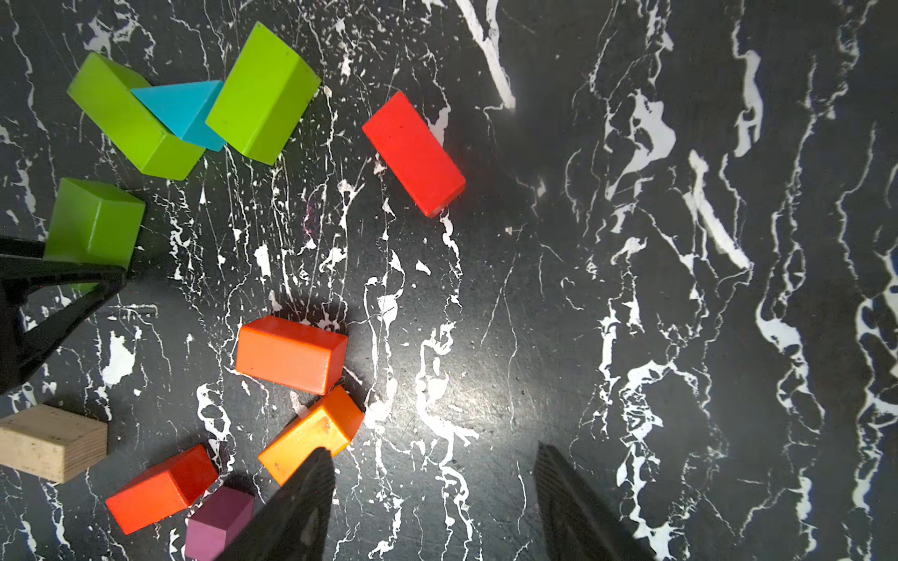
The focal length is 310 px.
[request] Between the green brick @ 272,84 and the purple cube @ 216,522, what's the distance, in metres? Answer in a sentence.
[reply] The vector from the green brick @ 272,84 to the purple cube @ 216,522 has a length of 0.271 m.
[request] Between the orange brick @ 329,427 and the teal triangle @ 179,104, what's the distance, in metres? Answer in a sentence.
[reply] The vector from the orange brick @ 329,427 to the teal triangle @ 179,104 has a length of 0.198 m.
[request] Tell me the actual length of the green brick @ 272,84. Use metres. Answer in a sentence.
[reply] The maximum extent of the green brick @ 272,84 is roughly 0.059 m.
